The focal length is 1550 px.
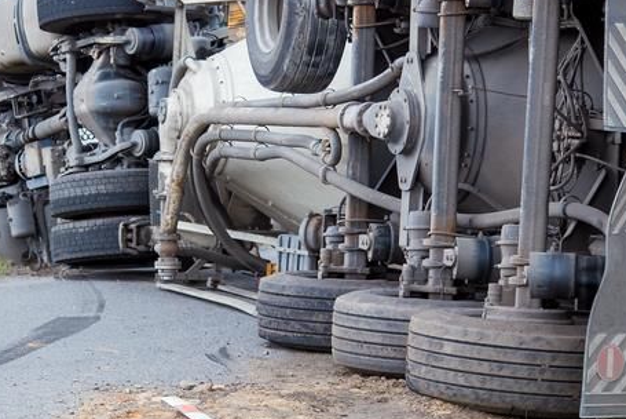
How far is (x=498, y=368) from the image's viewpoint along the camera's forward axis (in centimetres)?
584

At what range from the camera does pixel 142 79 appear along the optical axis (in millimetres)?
12233

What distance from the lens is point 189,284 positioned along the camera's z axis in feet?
35.8

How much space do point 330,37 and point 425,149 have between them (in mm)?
1611

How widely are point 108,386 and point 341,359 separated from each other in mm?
1037

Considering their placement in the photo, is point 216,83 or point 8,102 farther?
point 8,102

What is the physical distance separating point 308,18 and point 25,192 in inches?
253

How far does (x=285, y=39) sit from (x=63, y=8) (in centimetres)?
420

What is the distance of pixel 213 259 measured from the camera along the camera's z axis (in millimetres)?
10504

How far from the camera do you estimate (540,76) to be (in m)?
5.89

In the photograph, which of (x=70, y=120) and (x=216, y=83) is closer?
(x=216, y=83)

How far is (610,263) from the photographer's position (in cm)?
544

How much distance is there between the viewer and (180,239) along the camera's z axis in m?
11.0

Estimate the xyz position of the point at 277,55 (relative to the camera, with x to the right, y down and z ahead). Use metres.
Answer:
(-0.20, -0.84, 8.53)

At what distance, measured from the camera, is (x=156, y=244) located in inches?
393

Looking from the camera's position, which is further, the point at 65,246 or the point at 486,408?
the point at 65,246

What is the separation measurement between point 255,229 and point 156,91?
6.51 ft

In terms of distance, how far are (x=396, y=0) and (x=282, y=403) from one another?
2327mm

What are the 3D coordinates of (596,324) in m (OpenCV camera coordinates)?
(0.98, 0.40, 5.47)

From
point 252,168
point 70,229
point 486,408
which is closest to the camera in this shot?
point 486,408

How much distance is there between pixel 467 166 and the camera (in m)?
6.95

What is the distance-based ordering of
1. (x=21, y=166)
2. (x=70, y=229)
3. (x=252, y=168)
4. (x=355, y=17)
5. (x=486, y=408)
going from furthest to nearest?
(x=21, y=166) > (x=70, y=229) > (x=252, y=168) > (x=355, y=17) > (x=486, y=408)

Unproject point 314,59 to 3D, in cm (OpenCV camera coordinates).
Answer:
(1, -81, 842)
